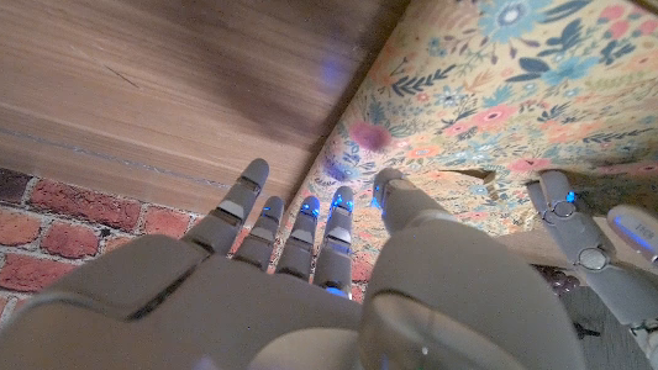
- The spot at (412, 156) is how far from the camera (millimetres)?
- About 176 mm from the camera.
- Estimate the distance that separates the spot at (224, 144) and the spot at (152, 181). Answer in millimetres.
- Straight line: 242 mm.
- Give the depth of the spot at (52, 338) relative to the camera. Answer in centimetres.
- 4.4 cm, roughly.
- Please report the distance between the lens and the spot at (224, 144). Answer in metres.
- About 0.253 m from the camera.
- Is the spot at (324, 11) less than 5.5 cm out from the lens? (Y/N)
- N
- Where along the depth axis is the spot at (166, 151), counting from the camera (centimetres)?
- 28.8 cm.
